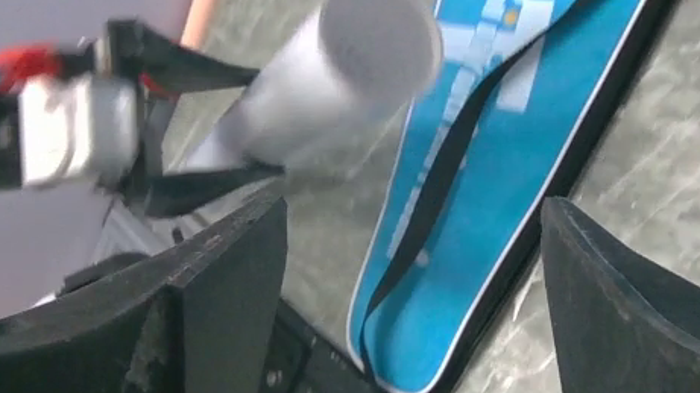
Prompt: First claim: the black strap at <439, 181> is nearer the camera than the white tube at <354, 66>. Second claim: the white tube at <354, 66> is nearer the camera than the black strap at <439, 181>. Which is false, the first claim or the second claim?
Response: The first claim

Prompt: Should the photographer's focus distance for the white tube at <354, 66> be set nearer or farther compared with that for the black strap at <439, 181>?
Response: Nearer

